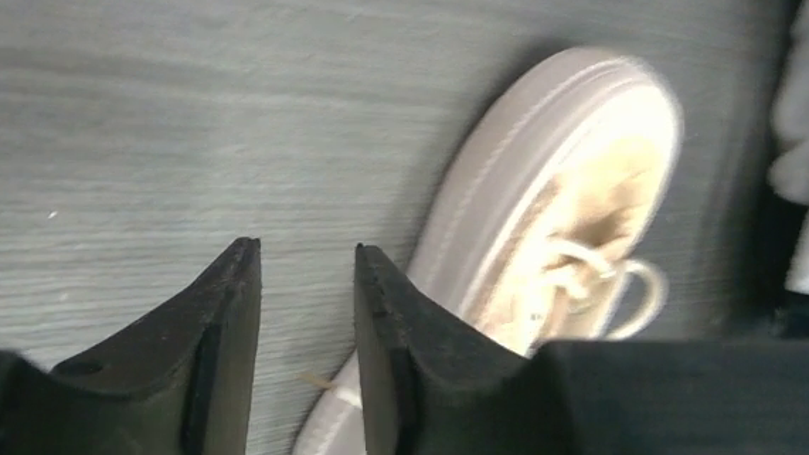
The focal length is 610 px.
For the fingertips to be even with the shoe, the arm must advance 72 millimeters.
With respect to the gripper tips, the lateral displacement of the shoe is 99 millimeters to the right.
